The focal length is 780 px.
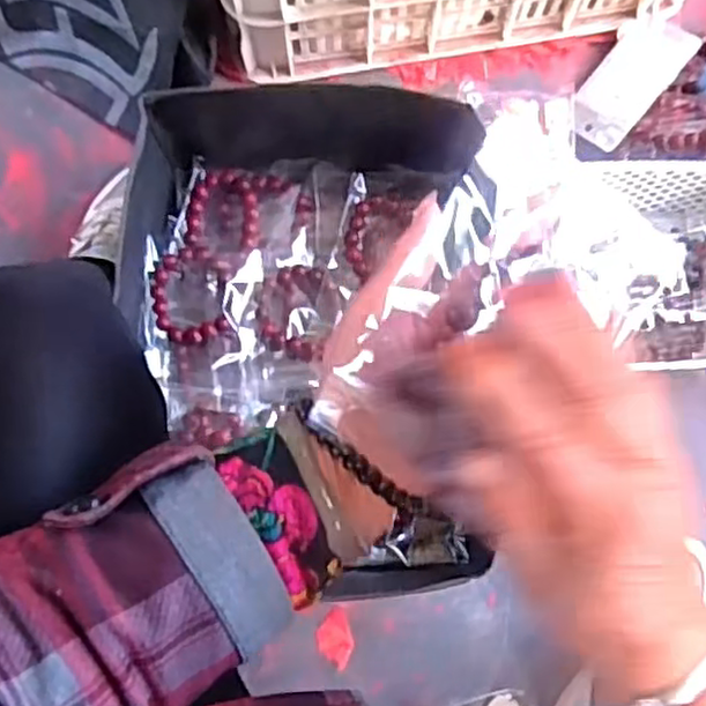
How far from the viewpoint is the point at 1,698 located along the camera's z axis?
0.904 feet

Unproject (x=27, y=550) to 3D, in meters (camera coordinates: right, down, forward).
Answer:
(-0.130, 0.082, 0.313)

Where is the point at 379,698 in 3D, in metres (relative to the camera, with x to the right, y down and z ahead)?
(0.028, 0.351, 0.747)

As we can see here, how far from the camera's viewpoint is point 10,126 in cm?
88.7

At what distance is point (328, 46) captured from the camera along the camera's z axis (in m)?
0.85

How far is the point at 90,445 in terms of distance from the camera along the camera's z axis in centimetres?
40.0

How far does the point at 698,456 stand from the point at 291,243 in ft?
1.56

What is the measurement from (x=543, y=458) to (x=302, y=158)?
572 mm

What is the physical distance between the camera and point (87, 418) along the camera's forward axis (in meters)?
0.40

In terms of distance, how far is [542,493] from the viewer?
0.26m

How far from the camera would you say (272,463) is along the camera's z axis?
327 millimetres

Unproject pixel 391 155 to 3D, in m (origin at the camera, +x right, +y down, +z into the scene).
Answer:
(0.038, -0.176, 0.759)

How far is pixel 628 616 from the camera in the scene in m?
0.26

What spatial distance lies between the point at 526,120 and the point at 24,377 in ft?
2.00

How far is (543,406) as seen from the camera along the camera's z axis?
259 mm
